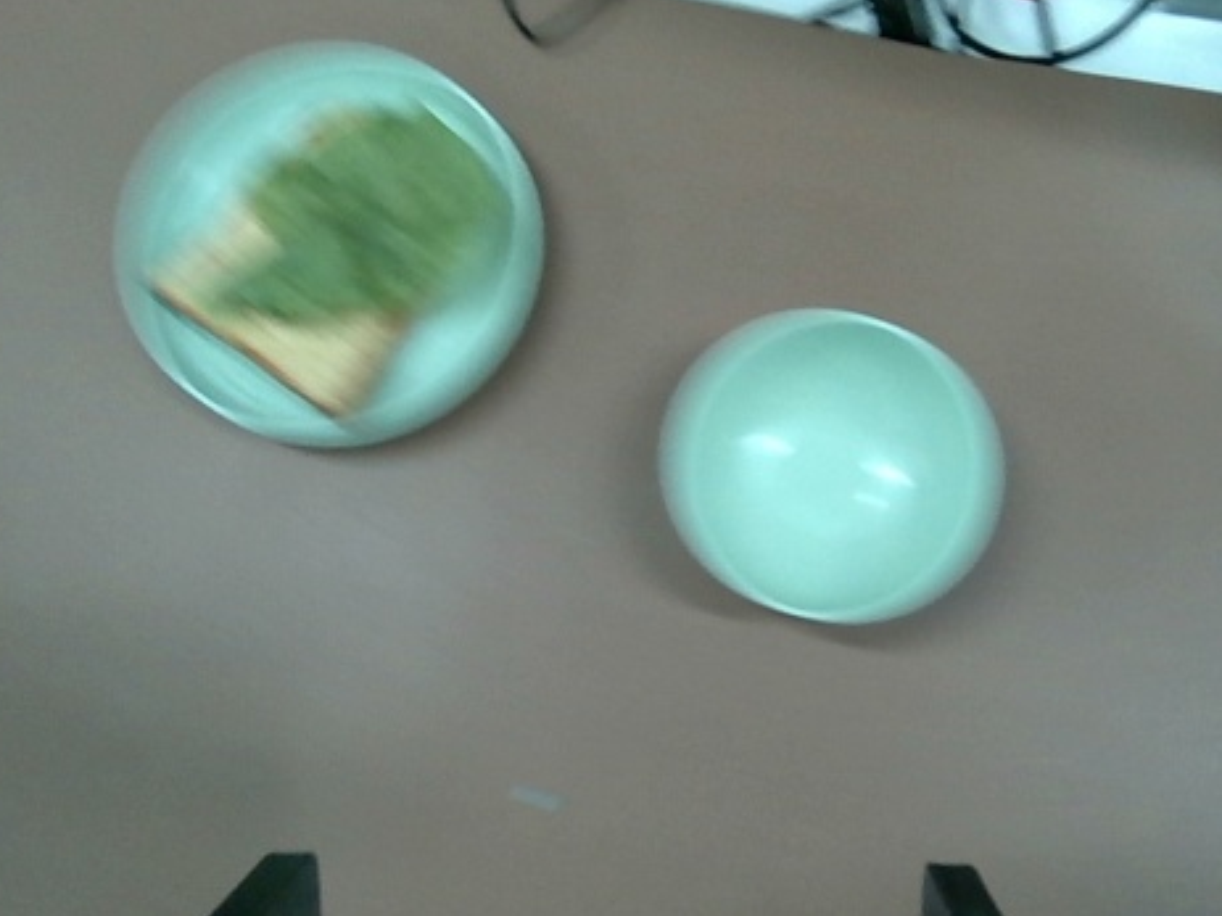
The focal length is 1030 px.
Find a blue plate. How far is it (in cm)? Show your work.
Pixel: (252, 112)
Endpoints: (184, 390), (474, 101)
Size in the image = sqrt((474 - 184)^2 + (390 - 101)^2) = 409 px
True size ≈ 19.7 cm
Depth = focal length * true size / size in the image = 1030 * 19.7 / 409 = 49.6 cm
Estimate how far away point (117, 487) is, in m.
0.50
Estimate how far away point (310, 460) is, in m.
0.50
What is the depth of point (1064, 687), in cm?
46.5
